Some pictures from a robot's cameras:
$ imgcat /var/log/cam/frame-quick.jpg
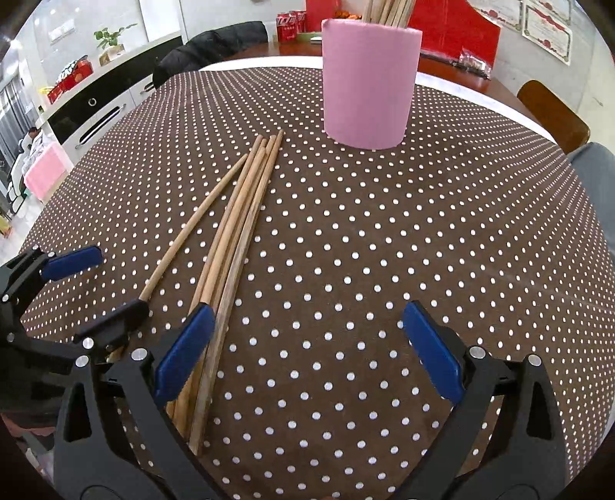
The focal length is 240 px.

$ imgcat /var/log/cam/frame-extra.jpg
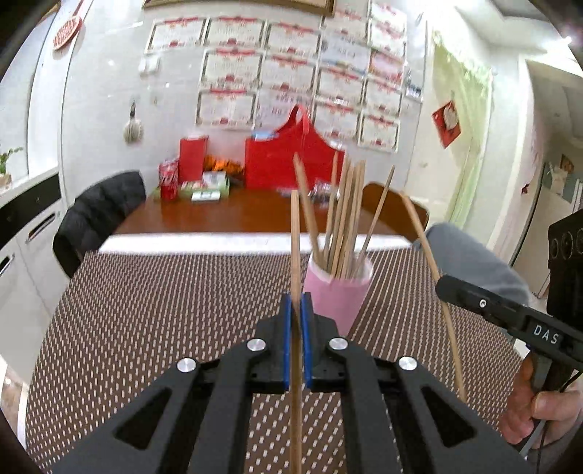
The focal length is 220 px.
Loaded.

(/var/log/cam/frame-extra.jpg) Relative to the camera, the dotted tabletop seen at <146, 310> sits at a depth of 27.1 centimeters.
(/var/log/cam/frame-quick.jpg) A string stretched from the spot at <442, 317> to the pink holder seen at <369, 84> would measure 16.3 centimeters.
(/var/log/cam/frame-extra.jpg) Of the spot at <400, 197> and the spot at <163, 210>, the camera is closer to the spot at <163, 210>.
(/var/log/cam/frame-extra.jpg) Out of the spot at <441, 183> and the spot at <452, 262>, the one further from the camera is the spot at <441, 183>.
